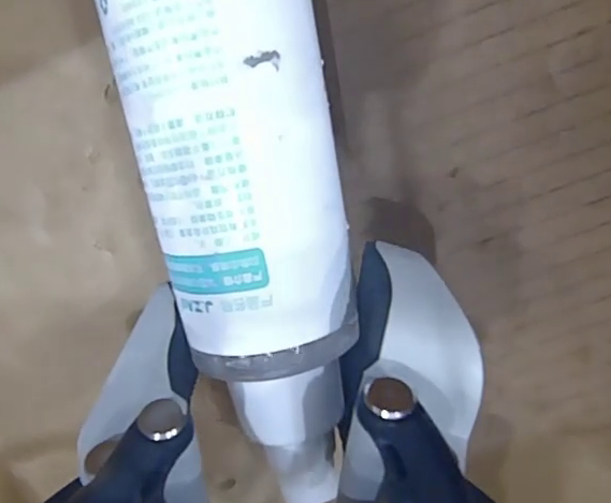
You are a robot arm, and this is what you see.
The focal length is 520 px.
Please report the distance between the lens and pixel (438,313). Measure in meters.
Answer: 0.101 meters
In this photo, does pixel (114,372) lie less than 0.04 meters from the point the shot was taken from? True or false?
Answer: false
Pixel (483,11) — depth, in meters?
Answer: 0.119 meters
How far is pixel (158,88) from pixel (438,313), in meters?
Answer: 0.065 meters
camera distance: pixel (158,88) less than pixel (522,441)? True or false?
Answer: true
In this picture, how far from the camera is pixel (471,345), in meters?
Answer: 0.097 meters
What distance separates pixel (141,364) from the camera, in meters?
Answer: 0.098 meters
